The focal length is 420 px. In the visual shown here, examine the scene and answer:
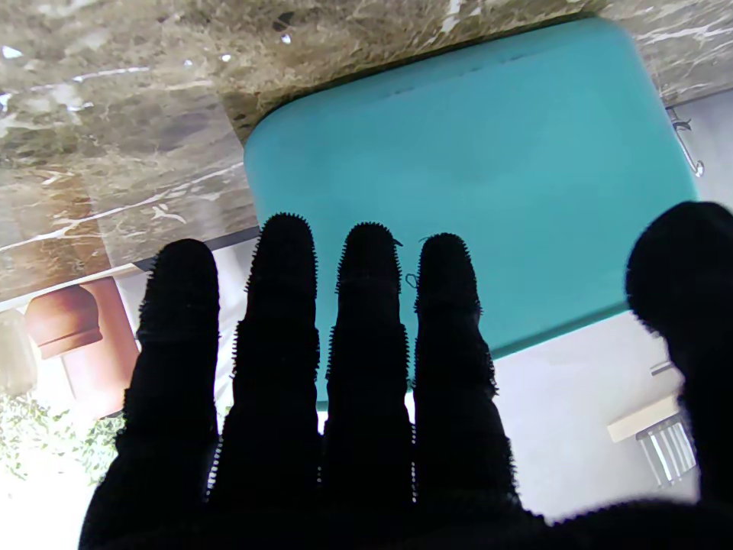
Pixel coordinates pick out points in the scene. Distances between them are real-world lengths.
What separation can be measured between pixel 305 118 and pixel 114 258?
30.5cm

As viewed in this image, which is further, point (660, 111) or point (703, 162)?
point (703, 162)

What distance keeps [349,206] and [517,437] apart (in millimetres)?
527

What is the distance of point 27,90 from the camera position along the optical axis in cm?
13.5

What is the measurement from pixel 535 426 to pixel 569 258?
1.594ft

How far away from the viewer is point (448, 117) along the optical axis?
7.80 inches

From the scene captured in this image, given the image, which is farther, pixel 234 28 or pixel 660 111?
pixel 660 111

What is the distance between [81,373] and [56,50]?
47.6cm

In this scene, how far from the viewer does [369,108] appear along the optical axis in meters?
0.20

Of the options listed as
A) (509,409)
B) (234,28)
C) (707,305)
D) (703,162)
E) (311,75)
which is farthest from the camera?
(703,162)

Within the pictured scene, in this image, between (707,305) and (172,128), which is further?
(172,128)

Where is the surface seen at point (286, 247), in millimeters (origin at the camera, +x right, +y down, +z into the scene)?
(-19, -7, 101)

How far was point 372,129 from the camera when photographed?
0.20m

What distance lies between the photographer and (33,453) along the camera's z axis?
1.533ft

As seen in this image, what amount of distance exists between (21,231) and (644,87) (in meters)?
0.37

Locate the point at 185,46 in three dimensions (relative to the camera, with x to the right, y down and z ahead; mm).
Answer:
(-61, -78, 140)

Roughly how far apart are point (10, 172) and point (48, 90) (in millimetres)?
67

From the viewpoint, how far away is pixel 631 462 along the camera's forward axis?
0.61 meters

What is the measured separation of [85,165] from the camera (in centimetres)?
19.9

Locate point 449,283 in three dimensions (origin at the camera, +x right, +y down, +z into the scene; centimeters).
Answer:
(2.1, 0.2, 10.9)

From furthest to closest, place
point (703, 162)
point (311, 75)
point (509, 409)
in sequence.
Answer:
point (703, 162), point (509, 409), point (311, 75)

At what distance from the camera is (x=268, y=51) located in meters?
0.16

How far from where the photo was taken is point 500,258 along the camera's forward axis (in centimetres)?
19.1
